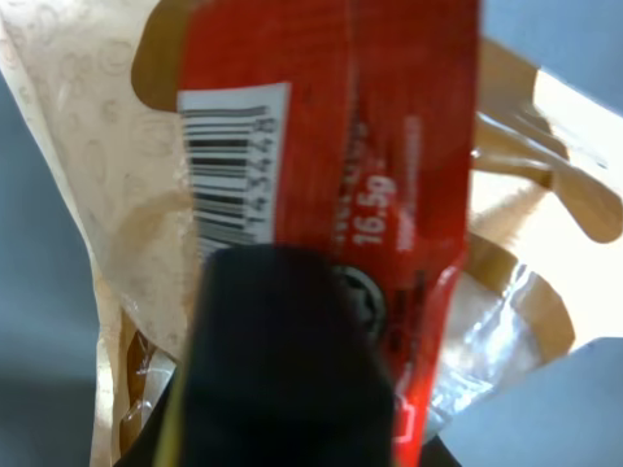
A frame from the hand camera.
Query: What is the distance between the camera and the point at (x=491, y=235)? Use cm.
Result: 10.0 cm
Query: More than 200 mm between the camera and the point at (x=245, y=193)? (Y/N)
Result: N
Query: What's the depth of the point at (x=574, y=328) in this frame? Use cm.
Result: 10.9 cm
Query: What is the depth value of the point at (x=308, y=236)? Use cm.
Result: 8.3 cm
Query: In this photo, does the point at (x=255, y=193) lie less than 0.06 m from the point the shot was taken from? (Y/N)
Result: N
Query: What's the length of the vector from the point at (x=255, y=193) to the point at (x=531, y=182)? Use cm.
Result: 6.4 cm
